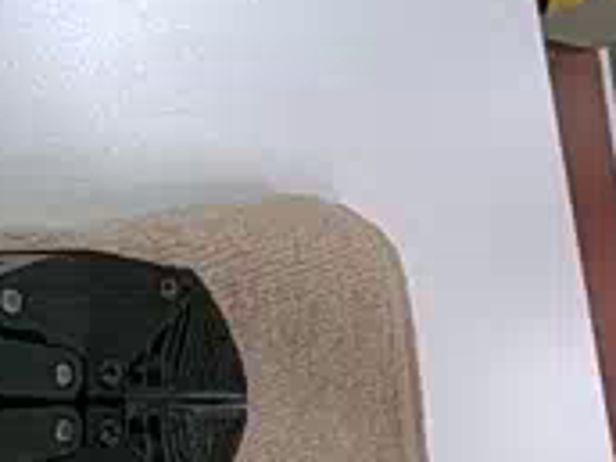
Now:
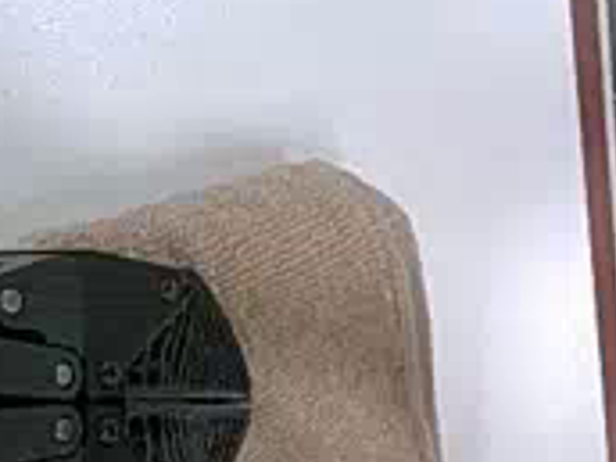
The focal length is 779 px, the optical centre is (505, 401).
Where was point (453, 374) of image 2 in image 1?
[438, 387]
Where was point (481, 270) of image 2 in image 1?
[463, 291]
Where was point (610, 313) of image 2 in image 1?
out of view
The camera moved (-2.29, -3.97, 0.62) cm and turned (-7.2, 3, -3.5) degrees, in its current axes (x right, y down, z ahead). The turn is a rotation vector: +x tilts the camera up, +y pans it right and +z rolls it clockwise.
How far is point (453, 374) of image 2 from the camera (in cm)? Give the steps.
Same point in image 1: (438, 387)
Lens distortion: small
With the camera's turn undone = (438, 387) rotated by (7.2, -3, 3.5) degrees = (400, 283)
Disparity in y = 283 - 374 = -91 px
Pixels from centre = 283 - 401 = -118 px
Depth = (focal length * move down - pixels from centre * move ahead) / disparity = (779 * (-3.97) - (-118) * 0.62) / (-91) = (-3092.63 - (-73.16)) / (-91) = -3019.47 / (-91) = 33.2 cm
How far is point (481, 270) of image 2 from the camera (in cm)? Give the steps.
Same point in image 1: (463, 291)
Lens distortion: small
With the camera's turn undone = (463, 291) rotated by (7.2, -3, 3.5) degrees = (430, 184)
Disparity in y = 184 - 270 = -86 px
Pixels from centre = 184 - 401 = -217 px
Depth = (focal length * move down - pixels from centre * move ahead) / disparity = (779 * (-3.97) - (-217) * 0.62) / (-86) = (-3092.63 - (-134.54)) / (-86) = -2958.09 / (-86) = 34.4 cm
